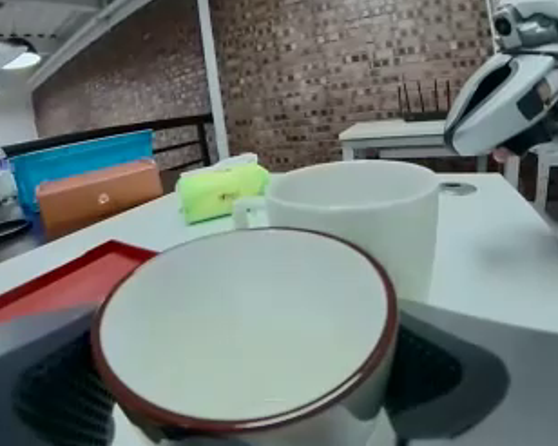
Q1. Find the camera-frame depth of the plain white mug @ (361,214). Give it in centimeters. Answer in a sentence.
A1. The z-distance from the camera to the plain white mug @ (361,214) is 10.7 centimeters.

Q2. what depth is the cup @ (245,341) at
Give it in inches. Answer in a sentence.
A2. The distance between the lens and the cup @ (245,341) is 3.0 inches.

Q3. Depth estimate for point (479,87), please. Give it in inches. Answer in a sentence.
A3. From where the picture was taken, point (479,87) is about 7.8 inches away.

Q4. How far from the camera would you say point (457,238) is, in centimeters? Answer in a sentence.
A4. The range from the camera to point (457,238) is 25.8 centimeters.

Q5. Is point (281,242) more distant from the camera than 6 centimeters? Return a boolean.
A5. True

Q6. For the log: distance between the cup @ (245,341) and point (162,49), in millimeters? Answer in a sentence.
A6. The straight-line distance between the cup @ (245,341) and point (162,49) is 3227 millimeters.

